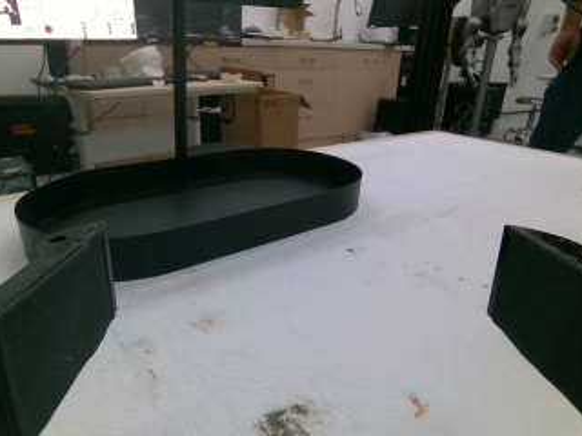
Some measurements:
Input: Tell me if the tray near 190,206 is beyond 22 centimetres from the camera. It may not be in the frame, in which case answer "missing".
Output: yes
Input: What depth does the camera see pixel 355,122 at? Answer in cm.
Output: The depth is 334.4 centimetres.
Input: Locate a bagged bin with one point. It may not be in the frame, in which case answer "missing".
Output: missing
